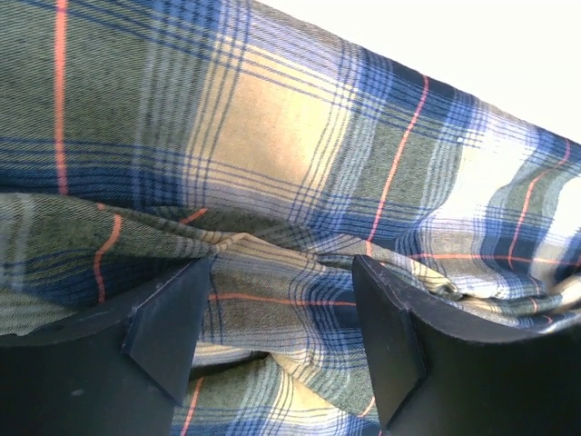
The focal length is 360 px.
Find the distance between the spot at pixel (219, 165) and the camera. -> 14.1 cm.
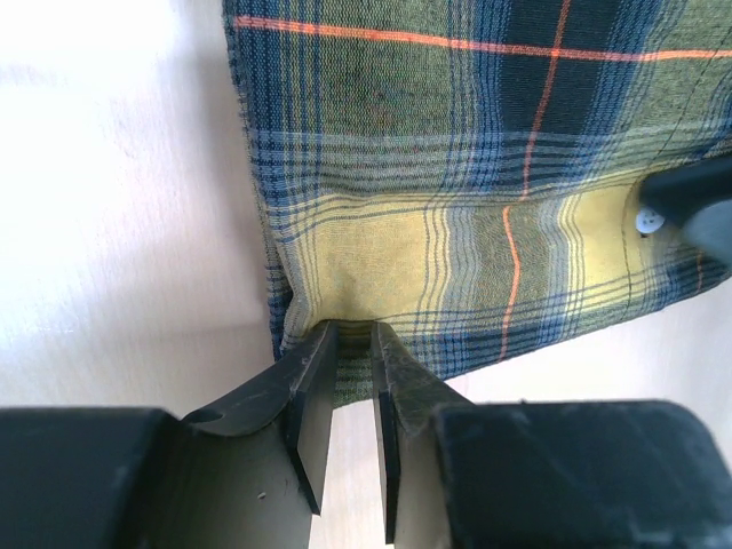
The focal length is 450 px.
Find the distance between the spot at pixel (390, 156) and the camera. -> 12.4 cm.
